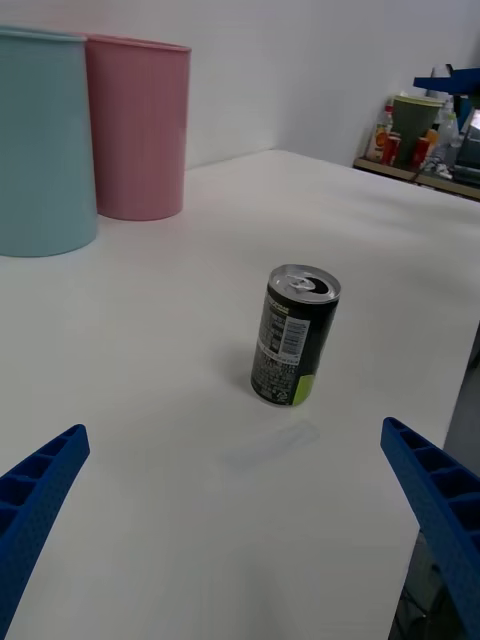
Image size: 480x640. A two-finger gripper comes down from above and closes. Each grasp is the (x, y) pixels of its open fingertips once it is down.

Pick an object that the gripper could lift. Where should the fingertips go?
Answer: [[250, 305], [346, 326]]

